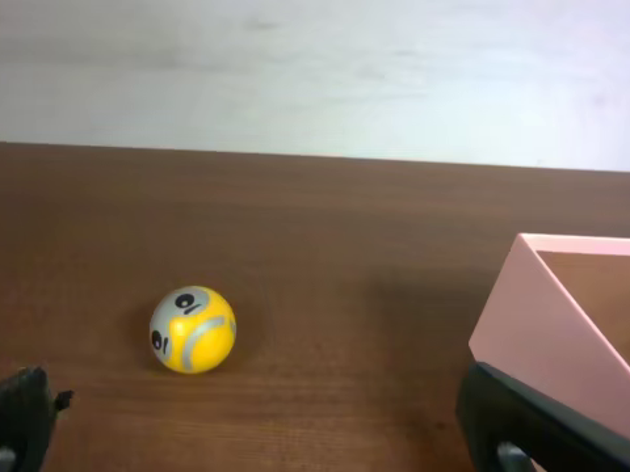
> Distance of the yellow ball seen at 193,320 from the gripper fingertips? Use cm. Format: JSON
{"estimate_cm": 18.5}
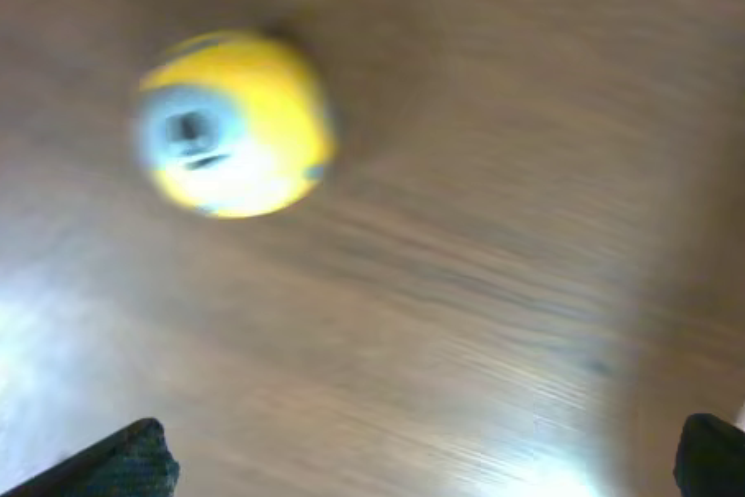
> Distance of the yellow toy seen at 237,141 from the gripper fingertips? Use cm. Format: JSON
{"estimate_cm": 10.5}
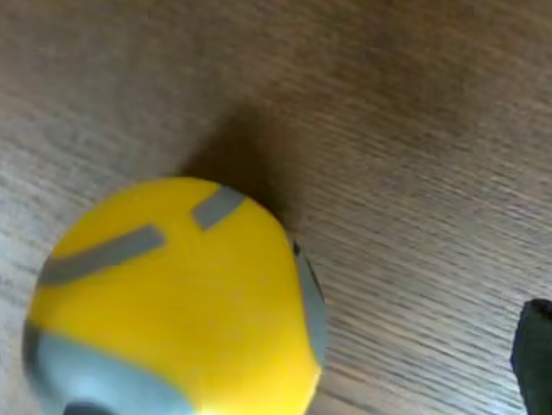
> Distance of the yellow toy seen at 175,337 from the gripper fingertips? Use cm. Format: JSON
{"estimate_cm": 1.5}
